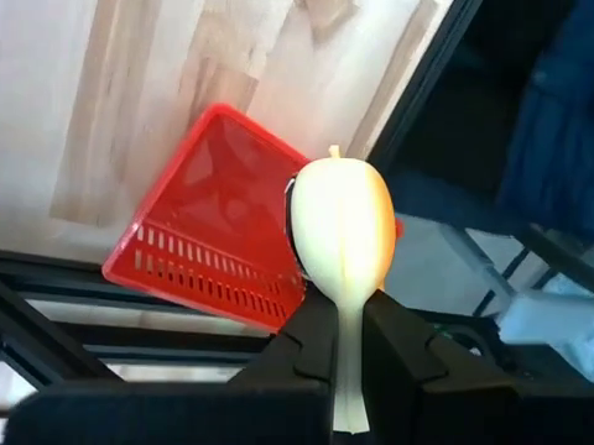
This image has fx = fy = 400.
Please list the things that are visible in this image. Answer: A red plastic basket, a pale rounded object, a wooden surface, black bars and dark gripper parts are visible.
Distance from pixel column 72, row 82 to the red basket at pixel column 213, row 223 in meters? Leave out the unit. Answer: 0.115
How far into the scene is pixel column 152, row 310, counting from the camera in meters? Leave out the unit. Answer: 0.284
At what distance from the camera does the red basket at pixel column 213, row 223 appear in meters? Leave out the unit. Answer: 0.275
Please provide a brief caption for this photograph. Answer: Gripper above a red basket
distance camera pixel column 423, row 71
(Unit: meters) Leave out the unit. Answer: 0.270
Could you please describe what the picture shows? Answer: A view from a gripper shows a pale, rounded object with a narrow lower end in front of a red plastic basket on a light wooden surface.
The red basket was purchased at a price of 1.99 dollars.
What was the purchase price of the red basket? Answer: 1.99 dollars
